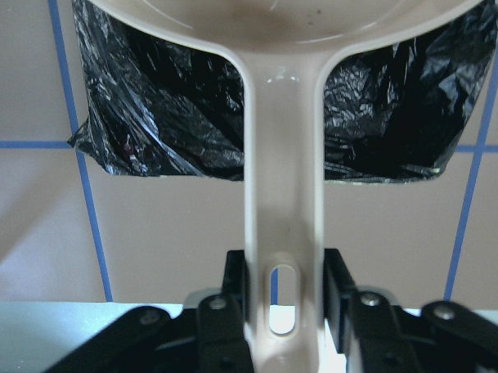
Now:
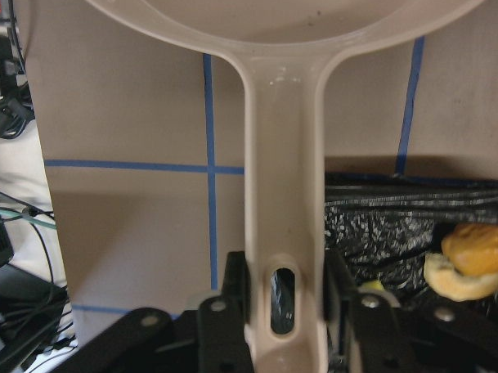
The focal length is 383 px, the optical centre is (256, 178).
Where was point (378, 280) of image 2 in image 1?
hidden
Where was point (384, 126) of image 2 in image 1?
out of view
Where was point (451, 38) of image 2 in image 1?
out of view
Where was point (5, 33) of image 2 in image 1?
out of view
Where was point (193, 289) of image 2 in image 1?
[42, 107]
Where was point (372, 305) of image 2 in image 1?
on the gripper
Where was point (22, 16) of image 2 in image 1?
out of view
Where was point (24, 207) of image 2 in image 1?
out of view
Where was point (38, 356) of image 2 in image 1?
out of view
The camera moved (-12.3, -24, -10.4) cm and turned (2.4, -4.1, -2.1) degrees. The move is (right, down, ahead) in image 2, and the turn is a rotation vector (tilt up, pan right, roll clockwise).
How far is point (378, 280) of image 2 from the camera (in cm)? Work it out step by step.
Same point in image 1: hidden, so can't triangulate
Depth: about 49.6 cm
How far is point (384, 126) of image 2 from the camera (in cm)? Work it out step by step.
Same point in image 1: out of view, so can't triangulate
Depth: about 45.9 cm
